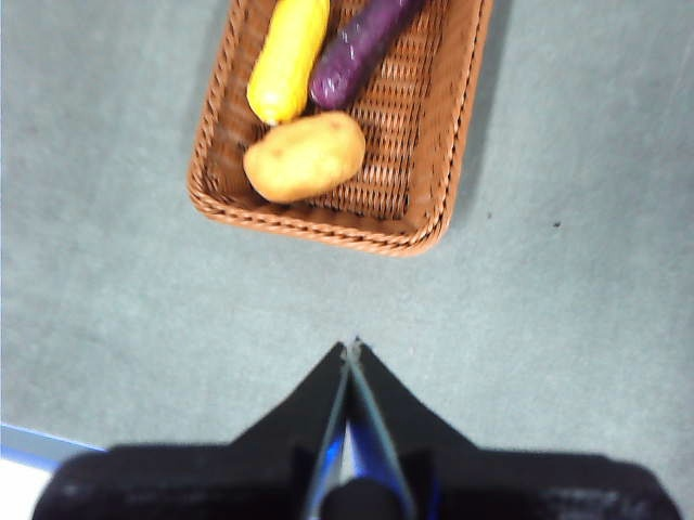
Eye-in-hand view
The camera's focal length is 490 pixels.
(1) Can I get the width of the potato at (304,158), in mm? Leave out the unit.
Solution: 56
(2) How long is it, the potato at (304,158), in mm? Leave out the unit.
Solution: 92
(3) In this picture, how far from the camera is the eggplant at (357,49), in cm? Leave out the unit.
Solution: 37.3
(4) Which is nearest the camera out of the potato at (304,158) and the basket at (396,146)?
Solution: potato
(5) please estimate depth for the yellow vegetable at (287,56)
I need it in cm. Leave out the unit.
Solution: 37.6
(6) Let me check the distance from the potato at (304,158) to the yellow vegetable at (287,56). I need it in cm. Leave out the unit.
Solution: 8.9
